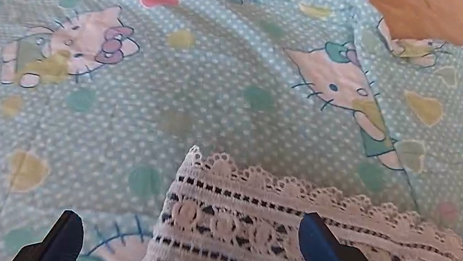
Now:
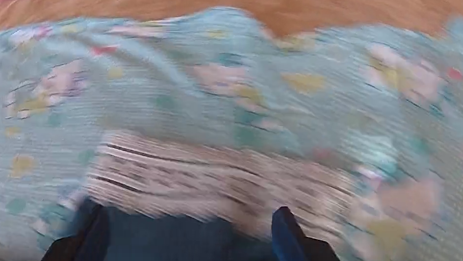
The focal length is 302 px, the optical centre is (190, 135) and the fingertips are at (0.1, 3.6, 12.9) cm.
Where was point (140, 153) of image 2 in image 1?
[246, 198]
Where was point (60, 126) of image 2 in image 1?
[91, 111]
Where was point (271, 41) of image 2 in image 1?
[388, 42]
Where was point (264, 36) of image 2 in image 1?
[382, 33]
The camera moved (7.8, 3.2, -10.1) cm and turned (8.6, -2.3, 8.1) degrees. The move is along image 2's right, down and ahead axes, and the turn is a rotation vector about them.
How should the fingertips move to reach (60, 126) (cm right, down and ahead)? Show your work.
Match in image 1: (91, 111)
Lens distortion: too large to triangulate
Estimated depth ≈ 29.5 cm
Right of the camera ≈ -13.7 cm
Down from the camera ≈ -1.0 cm
From the fingertips = (right, down, depth) - fingertips = (-13.7, -1.0, 29.5) - (0.1, 3.6, 12.9) = (-13.8, -4.6, 16.6) cm
Would closing now pinch that exact spot? no
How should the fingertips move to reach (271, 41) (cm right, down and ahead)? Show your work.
Match in image 1: (388, 42)
Lens distortion: too large to triangulate
Estimated depth ≈ 31.4 cm
Right of the camera ≈ 8.9 cm
Down from the camera ≈ -10.4 cm
From the fingertips = (right, down, depth) - fingertips = (8.9, -10.4, 31.4) - (0.1, 3.6, 12.9) = (8.8, -14.0, 18.5) cm
Would closing now pinch that exact spot? no
